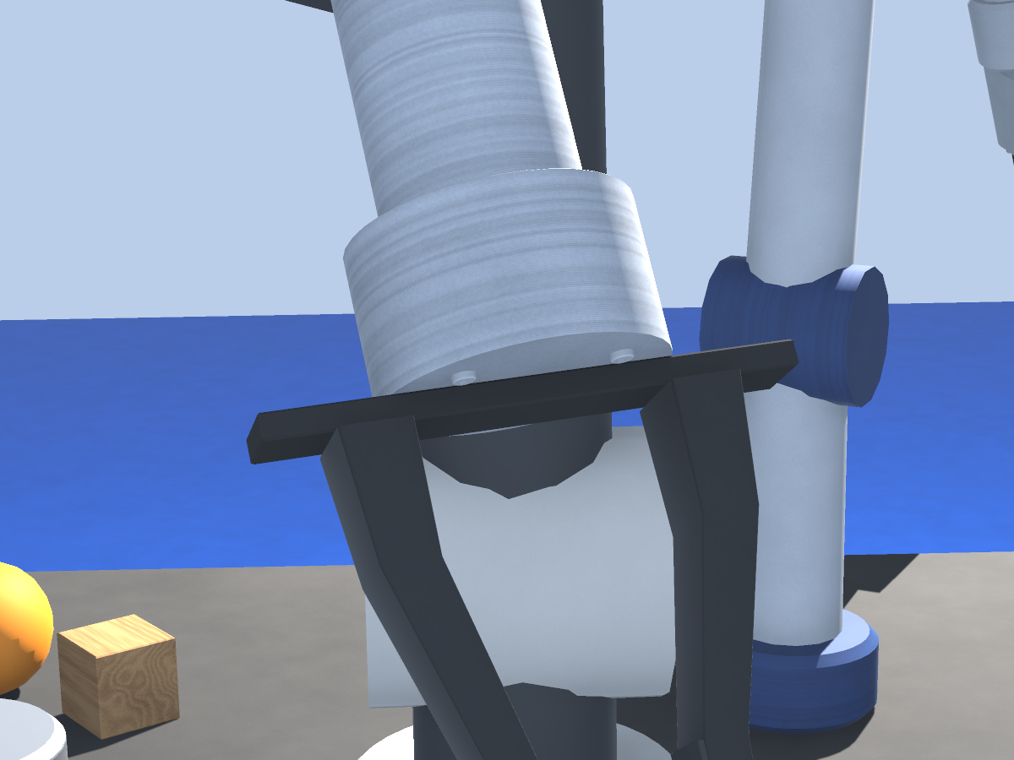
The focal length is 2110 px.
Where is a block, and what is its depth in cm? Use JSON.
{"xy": [118, 675], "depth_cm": 89.7}
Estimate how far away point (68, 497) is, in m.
3.87
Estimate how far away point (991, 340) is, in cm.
498.8
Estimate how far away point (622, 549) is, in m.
0.71
